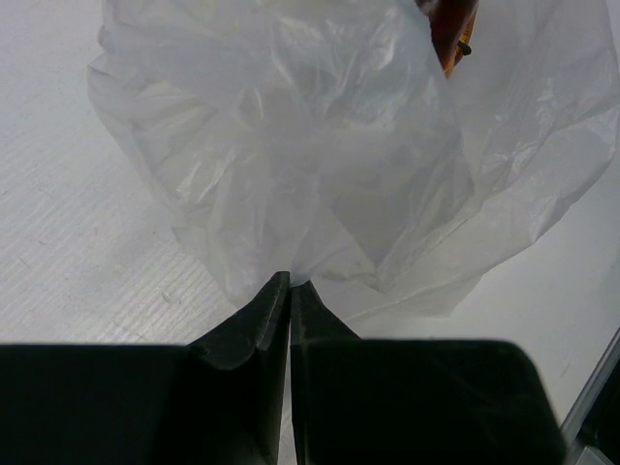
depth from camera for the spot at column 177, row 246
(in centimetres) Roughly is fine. That's 21 centimetres.
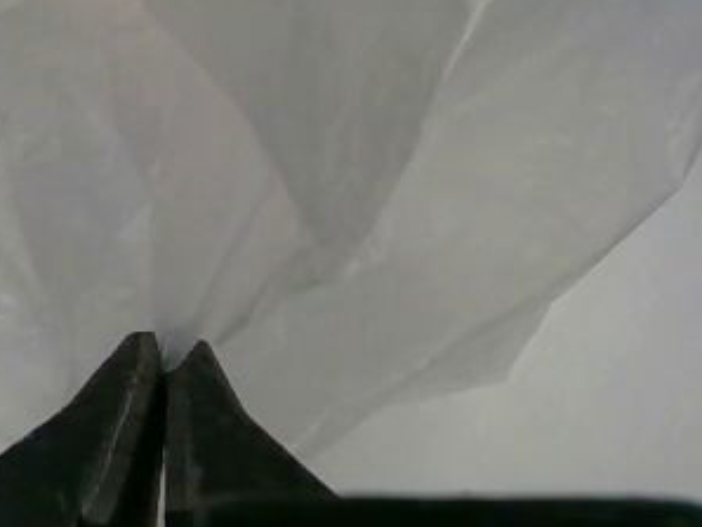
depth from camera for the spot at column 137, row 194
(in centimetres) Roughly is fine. That's 22 centimetres.
